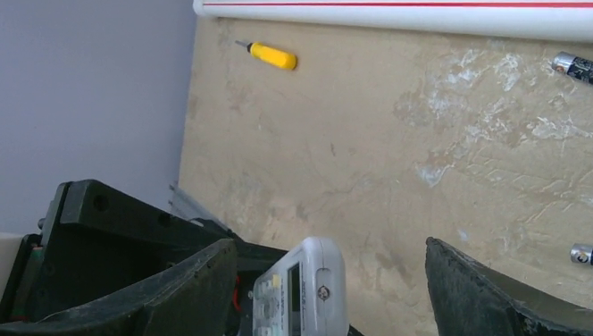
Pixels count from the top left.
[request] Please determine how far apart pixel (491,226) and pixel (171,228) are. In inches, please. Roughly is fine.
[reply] ~7 inches
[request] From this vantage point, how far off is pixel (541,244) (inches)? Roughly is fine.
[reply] Approximately 8 inches.
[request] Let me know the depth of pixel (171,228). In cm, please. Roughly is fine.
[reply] About 20 centimetres.
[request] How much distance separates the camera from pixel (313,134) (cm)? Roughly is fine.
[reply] It's roughly 38 centimetres from the lens.
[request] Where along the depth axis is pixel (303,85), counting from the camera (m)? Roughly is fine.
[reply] It's about 0.40 metres away.
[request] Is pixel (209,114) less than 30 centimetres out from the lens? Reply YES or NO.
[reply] NO
